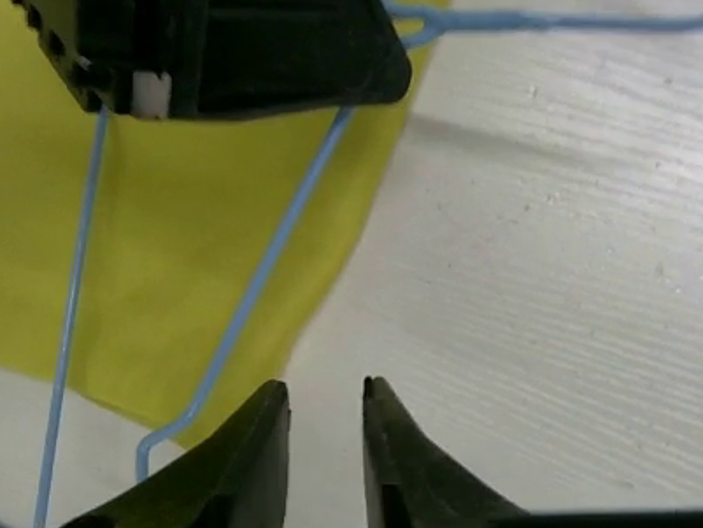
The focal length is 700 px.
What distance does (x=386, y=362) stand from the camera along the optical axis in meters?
0.259

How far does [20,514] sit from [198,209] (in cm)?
15.8

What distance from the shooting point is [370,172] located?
259mm

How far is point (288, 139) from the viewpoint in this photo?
0.859 ft

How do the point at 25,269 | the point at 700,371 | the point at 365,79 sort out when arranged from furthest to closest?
the point at 25,269
the point at 700,371
the point at 365,79

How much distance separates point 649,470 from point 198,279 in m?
0.177

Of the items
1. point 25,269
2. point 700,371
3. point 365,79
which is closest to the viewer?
point 365,79

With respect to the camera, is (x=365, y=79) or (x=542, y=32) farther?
(x=542, y=32)

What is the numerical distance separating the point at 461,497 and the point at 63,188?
0.787 feet

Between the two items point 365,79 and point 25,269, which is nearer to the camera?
point 365,79

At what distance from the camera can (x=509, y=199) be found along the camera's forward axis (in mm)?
252

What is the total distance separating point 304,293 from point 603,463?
0.406ft

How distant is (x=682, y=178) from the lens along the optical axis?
23.9 centimetres

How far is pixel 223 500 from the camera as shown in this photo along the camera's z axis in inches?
3.33

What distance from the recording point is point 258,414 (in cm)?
12.1

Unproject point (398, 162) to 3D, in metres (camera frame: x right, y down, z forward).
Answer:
(0.018, -0.038, 0.261)

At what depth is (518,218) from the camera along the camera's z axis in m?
0.251

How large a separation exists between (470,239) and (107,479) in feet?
0.586

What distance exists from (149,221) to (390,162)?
9.5 centimetres

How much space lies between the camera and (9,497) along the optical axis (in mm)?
295

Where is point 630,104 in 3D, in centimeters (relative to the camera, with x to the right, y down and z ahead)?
(9.7, -5.6, 24.4)

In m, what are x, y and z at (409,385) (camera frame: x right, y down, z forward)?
(0.022, 0.045, 0.257)

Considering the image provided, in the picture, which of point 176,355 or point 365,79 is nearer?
point 365,79
